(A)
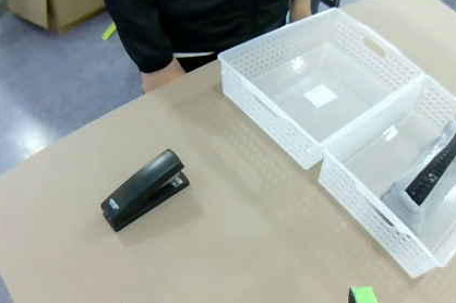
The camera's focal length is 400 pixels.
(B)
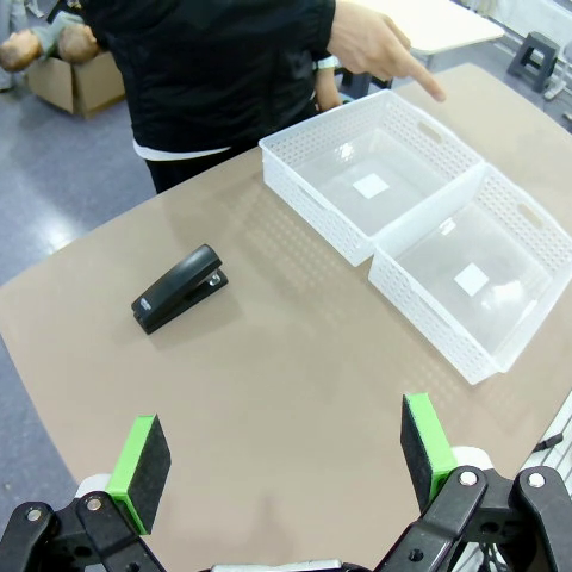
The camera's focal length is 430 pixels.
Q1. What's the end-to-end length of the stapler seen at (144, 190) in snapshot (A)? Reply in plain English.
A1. It comes to about 11.6 cm.

